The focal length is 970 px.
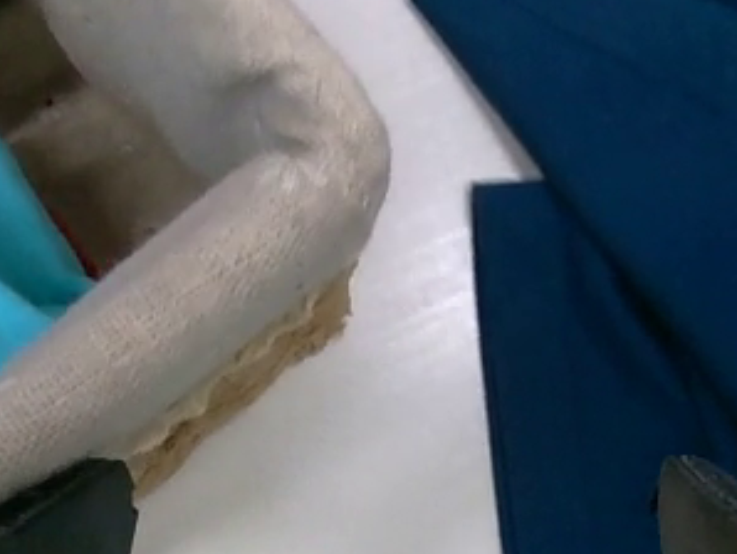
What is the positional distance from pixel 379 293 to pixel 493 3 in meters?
0.099

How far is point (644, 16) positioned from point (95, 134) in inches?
6.61

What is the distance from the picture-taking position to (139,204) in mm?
284

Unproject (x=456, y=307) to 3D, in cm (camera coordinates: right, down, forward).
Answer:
(2.8, 1.0, 30.1)

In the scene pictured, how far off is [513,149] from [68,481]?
21.0 cm

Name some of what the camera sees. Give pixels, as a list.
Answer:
- cloth liner (226, 82)

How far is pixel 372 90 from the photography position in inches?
12.25

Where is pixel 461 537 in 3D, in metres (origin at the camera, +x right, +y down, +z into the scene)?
(0.028, 0.080, 0.289)

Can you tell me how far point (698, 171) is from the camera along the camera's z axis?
0.953 feet

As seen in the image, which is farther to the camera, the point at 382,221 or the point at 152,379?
the point at 382,221

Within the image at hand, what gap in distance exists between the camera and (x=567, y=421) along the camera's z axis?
0.956ft

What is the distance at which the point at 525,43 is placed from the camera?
1.010ft

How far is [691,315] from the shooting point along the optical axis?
0.281 metres

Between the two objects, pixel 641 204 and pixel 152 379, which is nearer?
pixel 152 379

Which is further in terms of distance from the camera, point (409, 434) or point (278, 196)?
point (409, 434)

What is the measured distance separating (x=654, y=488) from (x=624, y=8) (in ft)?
0.487

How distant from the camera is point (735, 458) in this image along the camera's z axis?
282mm

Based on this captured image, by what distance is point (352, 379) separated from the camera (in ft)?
0.969
